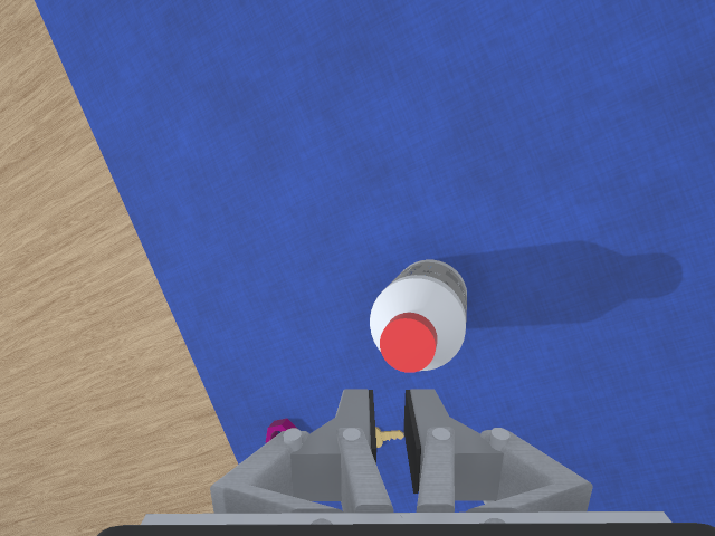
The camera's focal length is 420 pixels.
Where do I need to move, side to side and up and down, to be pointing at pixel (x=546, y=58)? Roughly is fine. Shift it 13 cm right and 13 cm up.
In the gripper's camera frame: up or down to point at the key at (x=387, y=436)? Nudge it down.
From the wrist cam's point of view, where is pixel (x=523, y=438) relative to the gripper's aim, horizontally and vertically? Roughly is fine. Jog 13 cm right and 16 cm down.
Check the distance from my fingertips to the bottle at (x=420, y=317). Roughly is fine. I'd put it at 10 cm.
